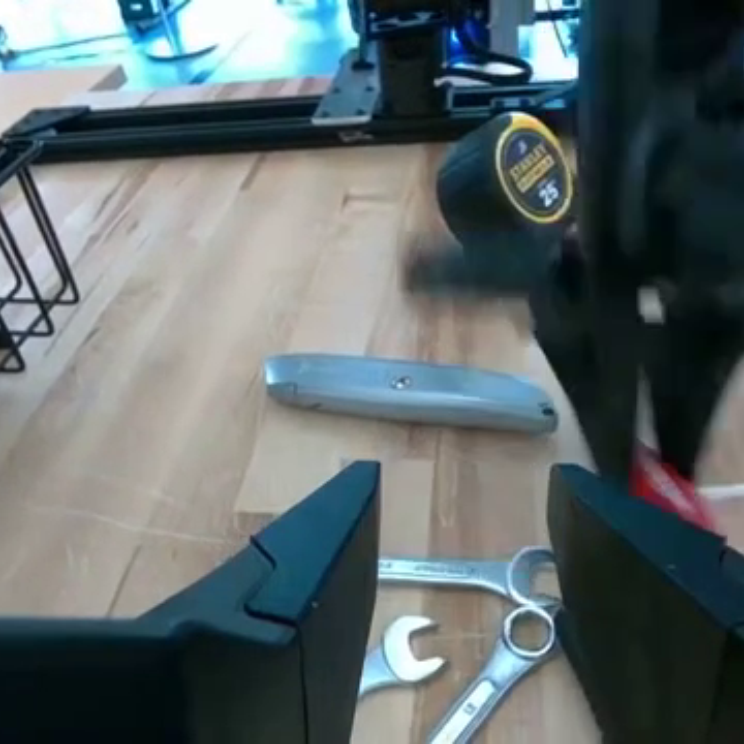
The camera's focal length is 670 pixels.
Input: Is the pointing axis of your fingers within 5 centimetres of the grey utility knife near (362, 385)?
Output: no
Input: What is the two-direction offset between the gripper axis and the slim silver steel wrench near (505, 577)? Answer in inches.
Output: right by 1.1 inches, down by 4.1 inches
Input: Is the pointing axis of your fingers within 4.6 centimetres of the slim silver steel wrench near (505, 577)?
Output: no
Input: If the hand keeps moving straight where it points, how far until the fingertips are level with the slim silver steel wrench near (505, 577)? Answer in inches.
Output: ~4.7 inches
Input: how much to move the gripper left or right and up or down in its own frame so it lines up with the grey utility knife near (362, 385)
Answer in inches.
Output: left by 1.2 inches, down by 2.3 inches
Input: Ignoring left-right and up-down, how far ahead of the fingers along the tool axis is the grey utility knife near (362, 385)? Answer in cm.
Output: ~20.6 centimetres
